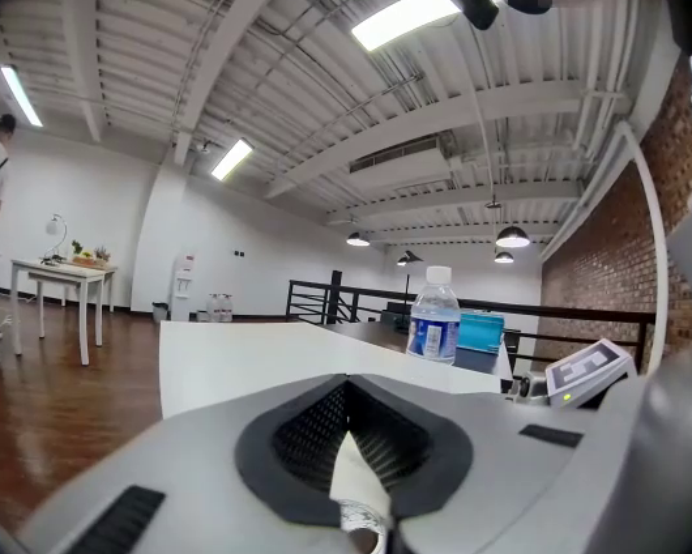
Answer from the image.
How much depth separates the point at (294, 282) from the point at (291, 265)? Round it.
4 ft
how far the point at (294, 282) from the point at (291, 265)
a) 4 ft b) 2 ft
a) 4 ft
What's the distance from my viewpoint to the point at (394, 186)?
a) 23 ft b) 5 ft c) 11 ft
c) 11 ft
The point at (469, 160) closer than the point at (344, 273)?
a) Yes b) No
a) Yes
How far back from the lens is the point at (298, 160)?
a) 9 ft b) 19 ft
a) 9 ft
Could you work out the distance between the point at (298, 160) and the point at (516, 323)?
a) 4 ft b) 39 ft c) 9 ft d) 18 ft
d) 18 ft
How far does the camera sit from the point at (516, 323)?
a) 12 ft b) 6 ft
a) 12 ft
